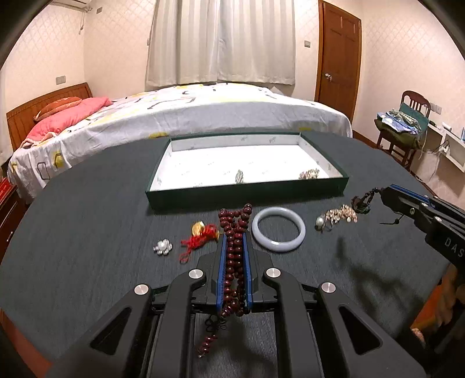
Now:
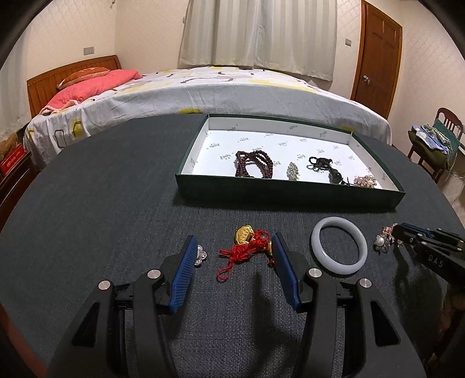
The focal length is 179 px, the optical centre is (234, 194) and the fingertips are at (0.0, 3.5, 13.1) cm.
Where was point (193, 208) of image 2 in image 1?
[161, 216]
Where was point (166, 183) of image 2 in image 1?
[140, 199]
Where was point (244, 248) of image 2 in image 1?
[197, 237]
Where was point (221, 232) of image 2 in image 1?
[182, 229]
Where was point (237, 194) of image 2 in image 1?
[194, 201]
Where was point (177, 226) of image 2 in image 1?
[150, 230]
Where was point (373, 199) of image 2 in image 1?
[314, 188]
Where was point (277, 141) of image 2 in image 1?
[230, 153]
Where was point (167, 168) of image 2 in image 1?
[139, 187]
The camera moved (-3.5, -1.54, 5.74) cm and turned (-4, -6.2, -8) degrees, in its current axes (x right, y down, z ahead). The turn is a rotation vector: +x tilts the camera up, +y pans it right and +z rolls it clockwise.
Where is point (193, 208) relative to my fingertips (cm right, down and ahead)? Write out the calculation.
Match in image 1: (161, 216)
Lens distortion: small
Without the rotation = (161, 216) rotated by (4, 6.2, 8) degrees = (182, 194)
Disparity in y = 194 − 208 = -14 px
Pixels from centre = 194 − 194 = 0 px
Depth = (focal length × move down − pixels from centre × move ahead) ÷ disparity = (179 × (-1.54) − 0 × 5.74) ÷ (-14) = (-275.66 − 0) ÷ (-14) = -275.66 ÷ (-14) = 19.7 cm
Right of the camera ≈ -4.7 cm
Down from the camera ≈ 1.6 cm
From the fingertips = (right, down, depth) − fingertips = (-4.7, 1.6, 19.7) − (0.0, 3.5, 13.1) = (-4.7, -1.9, 6.6) cm
Would closing now pinch that exact spot? no
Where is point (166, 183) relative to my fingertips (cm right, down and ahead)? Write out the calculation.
Match in image 1: (140, 199)
Lens distortion: too large to triangulate
Depth by eye ≈ 22.6 cm
Right of the camera ≈ -9.1 cm
Down from the camera ≈ -1.5 cm
From the fingertips = (right, down, depth) − fingertips = (-9.1, -1.5, 22.6) − (0.0, 3.5, 13.1) = (-9.1, -5.0, 9.5) cm
Would closing now pinch that exact spot? no
